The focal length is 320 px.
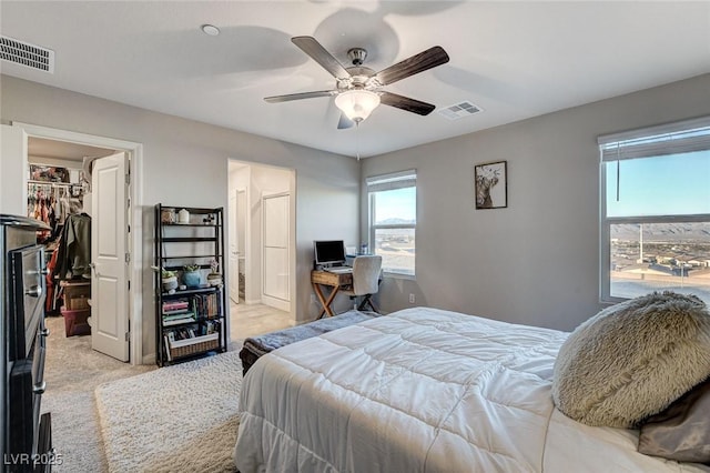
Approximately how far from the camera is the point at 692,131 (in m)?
2.55

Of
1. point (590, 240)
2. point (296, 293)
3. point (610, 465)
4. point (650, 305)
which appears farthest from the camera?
point (296, 293)

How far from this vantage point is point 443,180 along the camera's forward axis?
416 centimetres

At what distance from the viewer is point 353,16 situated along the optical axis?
181 cm

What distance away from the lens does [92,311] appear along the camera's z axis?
3428 millimetres

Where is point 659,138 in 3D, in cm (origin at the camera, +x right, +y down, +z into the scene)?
(256, -83, 269)

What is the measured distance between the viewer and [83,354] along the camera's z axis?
3.35 meters

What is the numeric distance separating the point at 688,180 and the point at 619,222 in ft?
1.79

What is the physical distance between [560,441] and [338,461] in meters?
0.75

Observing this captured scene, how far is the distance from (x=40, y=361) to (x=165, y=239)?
80.3 inches

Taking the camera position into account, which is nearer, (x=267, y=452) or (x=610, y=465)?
(x=610, y=465)

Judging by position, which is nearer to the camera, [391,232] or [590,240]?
[590,240]

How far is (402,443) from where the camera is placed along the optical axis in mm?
1046

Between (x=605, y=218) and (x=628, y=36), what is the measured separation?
1.58 metres

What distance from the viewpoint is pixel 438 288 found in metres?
4.19

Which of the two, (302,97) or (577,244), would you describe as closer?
(302,97)

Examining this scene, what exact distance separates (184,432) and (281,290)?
130 inches

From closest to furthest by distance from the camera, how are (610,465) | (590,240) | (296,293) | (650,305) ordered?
1. (610,465)
2. (650,305)
3. (590,240)
4. (296,293)

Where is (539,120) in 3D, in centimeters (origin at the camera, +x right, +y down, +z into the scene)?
(192, -120, 332)

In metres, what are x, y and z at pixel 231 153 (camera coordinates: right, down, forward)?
(-1.44, -0.96, 3.73)

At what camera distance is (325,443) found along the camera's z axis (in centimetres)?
125

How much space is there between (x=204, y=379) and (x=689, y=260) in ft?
13.7

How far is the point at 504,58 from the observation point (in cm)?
224
